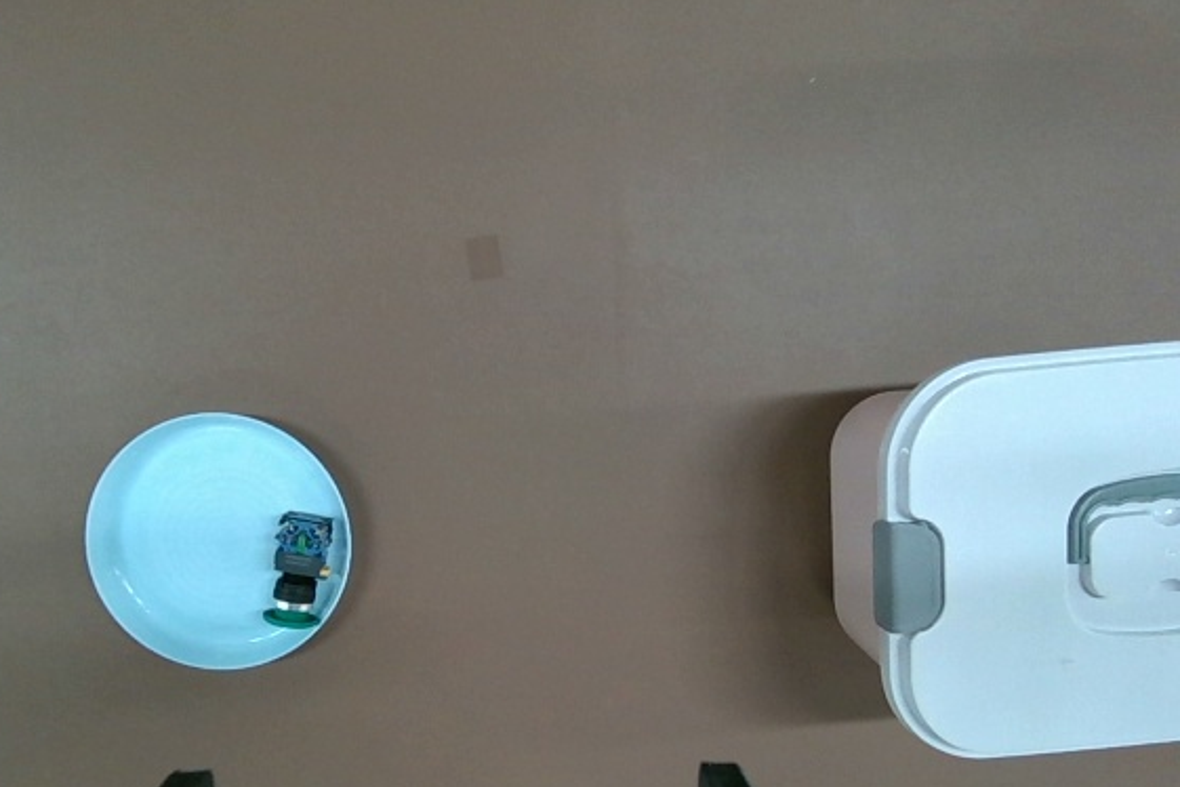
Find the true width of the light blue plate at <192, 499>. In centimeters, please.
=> Close to 18.4 cm.
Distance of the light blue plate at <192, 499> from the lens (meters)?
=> The light blue plate at <192, 499> sits about 0.584 m away.
